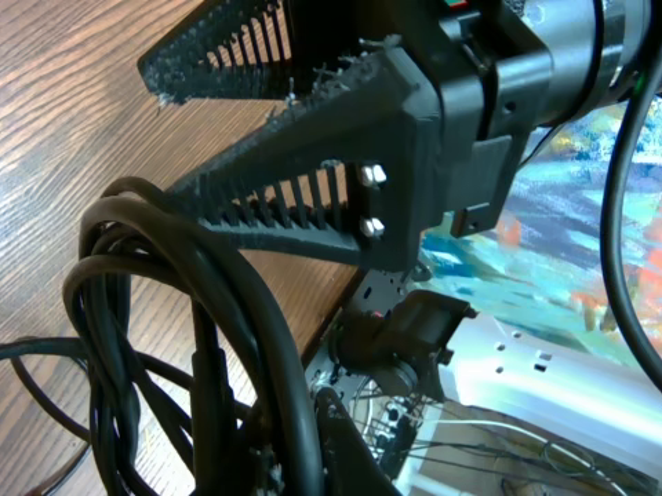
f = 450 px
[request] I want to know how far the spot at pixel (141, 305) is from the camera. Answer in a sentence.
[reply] I'd say 15.2 inches.
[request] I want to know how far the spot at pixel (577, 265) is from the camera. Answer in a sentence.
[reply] I'd say 41.0 inches.
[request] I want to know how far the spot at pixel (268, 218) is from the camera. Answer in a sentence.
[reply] I'd say 5.1 inches.
